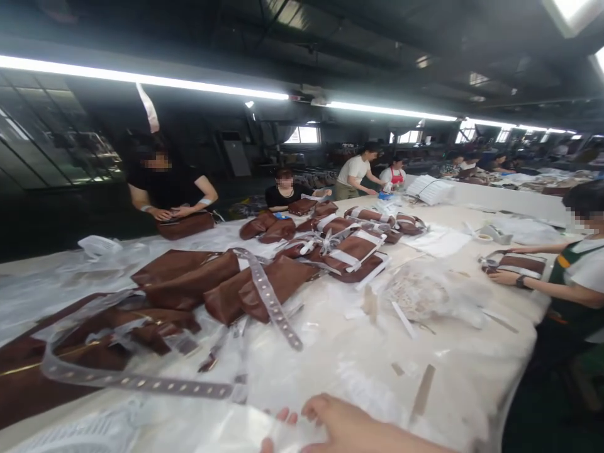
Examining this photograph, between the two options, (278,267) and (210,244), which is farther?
(210,244)

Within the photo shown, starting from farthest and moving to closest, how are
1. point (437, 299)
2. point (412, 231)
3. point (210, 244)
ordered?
point (210, 244) → point (412, 231) → point (437, 299)

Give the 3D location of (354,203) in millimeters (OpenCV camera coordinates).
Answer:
(612, -364, 2243)

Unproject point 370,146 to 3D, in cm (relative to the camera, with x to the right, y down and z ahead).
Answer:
(78.0, -120.9, 214.6)

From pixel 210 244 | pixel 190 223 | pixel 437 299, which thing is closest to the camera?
pixel 437 299

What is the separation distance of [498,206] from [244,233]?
87.18 inches

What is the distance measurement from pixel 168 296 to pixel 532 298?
1.498m

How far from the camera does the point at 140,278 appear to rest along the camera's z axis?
103.5 cm

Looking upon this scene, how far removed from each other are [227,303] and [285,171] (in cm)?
160.5

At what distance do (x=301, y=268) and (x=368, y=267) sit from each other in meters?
0.323

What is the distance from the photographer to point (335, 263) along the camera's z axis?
2.853 feet

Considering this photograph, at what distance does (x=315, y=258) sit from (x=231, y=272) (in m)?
0.382

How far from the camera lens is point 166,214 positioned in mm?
1540

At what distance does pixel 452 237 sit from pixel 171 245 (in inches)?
73.31

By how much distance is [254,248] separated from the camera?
1417mm

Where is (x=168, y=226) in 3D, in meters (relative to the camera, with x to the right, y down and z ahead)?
(-0.915, 0.006, 1.687)

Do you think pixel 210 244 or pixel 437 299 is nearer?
pixel 437 299

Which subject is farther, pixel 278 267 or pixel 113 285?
pixel 113 285

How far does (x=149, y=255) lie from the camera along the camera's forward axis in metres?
1.453

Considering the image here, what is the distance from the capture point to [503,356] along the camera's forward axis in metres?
0.494

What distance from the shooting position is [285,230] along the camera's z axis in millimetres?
1417

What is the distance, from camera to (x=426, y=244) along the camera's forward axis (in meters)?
1.171

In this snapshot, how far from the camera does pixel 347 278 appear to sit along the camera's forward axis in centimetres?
92.5
